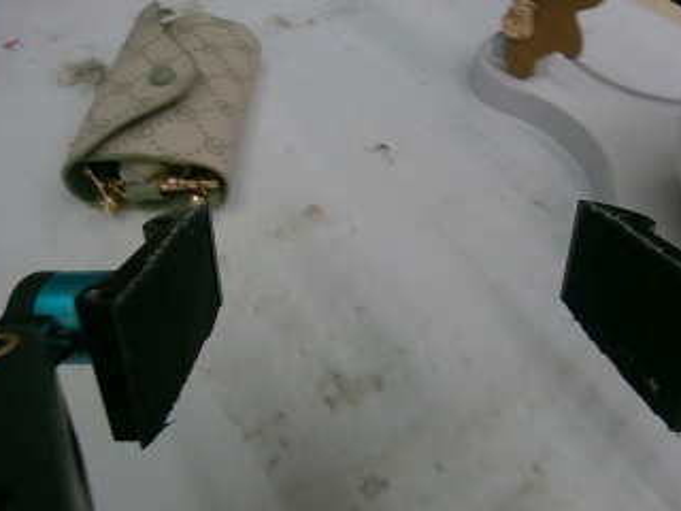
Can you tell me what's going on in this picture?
Two black gripper jaws reach over a stained white surface, with a beige patterned pouch at the upper left and part of a brown figure on a white object at the upper right.
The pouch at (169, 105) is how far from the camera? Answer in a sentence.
The estimated depth of the pouch at (169, 105) from the camera is 0.187 m.
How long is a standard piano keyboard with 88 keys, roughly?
About 1.2 metres
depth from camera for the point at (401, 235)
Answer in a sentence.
The z-distance from the camera to the point at (401, 235) is 0.189 m.
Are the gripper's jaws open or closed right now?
Open
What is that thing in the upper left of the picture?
A beige patterned pouch with green trim
